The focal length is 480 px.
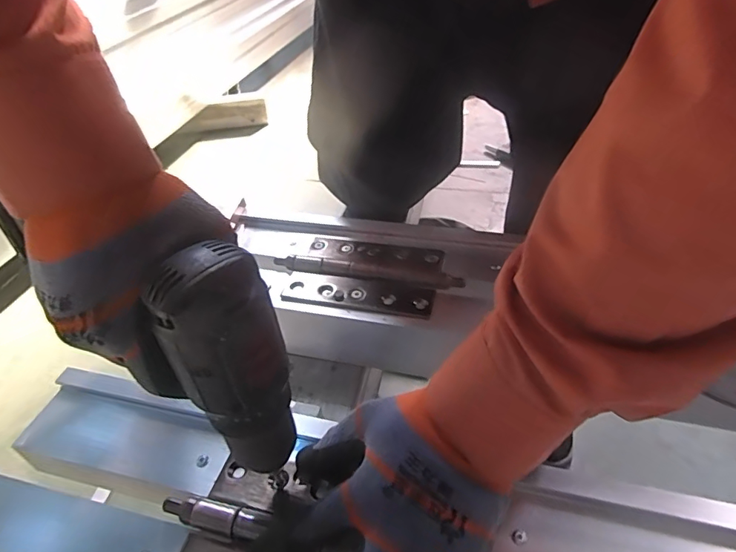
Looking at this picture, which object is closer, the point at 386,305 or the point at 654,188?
the point at 654,188

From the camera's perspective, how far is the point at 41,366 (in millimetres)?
1216

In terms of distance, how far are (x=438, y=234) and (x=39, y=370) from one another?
117.4 centimetres

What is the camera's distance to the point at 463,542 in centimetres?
26.2

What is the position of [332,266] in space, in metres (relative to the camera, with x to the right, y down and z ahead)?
(-0.036, -0.009, 0.490)

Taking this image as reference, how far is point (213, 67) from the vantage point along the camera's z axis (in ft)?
7.607

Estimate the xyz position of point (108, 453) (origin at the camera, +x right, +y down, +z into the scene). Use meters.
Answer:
(-0.200, 0.137, 0.369)

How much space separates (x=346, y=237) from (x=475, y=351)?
0.292 m

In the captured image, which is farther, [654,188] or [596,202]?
[596,202]

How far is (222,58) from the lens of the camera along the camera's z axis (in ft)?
7.747

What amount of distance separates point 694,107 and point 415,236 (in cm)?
38.4

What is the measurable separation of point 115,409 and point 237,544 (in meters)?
0.166

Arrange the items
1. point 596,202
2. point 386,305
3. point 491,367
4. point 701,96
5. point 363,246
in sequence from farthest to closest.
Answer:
point 363,246 → point 386,305 → point 491,367 → point 596,202 → point 701,96

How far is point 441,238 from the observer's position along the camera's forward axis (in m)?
0.510

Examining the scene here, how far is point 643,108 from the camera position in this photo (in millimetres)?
163

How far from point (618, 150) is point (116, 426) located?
39.6 centimetres

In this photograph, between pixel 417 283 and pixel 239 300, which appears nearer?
pixel 239 300

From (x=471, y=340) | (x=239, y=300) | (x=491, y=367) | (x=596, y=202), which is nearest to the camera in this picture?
(x=596, y=202)

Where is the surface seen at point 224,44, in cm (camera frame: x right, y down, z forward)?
(-71.2, -114.6, 237.4)

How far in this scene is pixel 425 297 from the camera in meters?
0.452

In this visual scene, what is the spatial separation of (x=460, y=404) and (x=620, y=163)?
151mm

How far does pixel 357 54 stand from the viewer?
1.617 ft

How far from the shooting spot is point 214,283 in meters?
0.209
